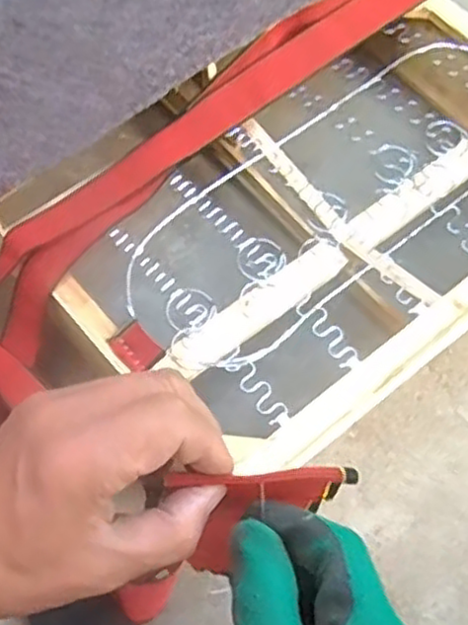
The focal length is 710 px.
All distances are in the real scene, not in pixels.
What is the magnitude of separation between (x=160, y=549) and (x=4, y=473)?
7.3cm

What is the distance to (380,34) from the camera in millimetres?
1695

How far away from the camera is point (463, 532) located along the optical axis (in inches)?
58.21

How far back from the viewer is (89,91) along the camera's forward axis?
134.3cm

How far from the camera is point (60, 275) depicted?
139.3 cm

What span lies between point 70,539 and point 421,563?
1.33 metres

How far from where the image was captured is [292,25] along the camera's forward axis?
1.60m

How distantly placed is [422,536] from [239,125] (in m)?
0.94

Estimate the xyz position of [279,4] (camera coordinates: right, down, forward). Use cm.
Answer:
(8.7, -61.7, 154.4)

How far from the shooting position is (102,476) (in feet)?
0.90

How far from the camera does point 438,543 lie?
146.9 cm

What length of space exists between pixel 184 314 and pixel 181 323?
2.2 centimetres

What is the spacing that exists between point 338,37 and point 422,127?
274 millimetres

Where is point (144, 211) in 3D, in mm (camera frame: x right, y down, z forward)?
(-182, -193, 1442)

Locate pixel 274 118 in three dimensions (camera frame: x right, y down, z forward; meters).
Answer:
(0.080, -0.398, 1.569)

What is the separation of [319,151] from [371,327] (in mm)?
454

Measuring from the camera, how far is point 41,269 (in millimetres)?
1391

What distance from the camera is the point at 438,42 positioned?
66.21 inches
